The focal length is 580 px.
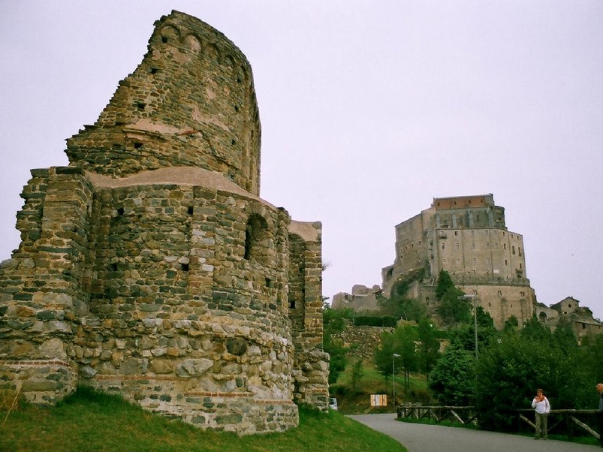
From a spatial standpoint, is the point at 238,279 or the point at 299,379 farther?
the point at 299,379

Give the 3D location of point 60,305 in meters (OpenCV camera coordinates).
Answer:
(-4.83, 1.59, 11.66)

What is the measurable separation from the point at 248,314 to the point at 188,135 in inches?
213

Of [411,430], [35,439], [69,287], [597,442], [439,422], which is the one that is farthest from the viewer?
[439,422]

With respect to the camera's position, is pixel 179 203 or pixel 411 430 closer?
pixel 179 203

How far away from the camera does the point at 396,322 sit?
71842 mm

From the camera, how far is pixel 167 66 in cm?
1598

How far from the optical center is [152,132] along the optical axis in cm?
1517

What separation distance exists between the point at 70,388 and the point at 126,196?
4347 millimetres

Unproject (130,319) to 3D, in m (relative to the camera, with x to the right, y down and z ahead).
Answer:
(-3.69, 2.02, 12.53)

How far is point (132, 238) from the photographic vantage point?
13.1m

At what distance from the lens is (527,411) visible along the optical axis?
59.9 ft

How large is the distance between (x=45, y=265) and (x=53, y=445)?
3990mm

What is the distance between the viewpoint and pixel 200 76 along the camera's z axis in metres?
16.5

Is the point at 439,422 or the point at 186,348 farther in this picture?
the point at 439,422

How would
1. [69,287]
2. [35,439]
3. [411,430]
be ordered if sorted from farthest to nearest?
[411,430], [69,287], [35,439]

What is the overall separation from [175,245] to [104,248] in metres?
1.66

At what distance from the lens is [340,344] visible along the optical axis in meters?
45.5

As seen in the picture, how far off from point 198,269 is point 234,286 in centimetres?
96

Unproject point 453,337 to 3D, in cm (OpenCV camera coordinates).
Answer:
(862, 631, 3274)

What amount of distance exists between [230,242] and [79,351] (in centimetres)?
396

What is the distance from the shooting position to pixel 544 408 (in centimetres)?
1598

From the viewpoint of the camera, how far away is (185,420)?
11.8 meters
